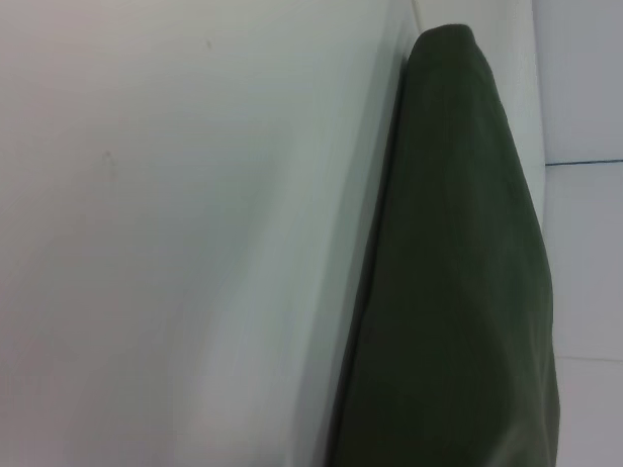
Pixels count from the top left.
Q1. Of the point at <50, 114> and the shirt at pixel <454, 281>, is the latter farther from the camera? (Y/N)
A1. Y.

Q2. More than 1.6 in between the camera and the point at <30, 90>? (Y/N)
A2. Y.

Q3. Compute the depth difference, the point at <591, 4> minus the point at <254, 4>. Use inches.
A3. 28

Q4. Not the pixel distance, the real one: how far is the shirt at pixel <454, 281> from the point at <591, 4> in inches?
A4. 33

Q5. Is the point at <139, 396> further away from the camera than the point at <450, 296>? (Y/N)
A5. N.

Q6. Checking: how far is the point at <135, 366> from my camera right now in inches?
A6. 5

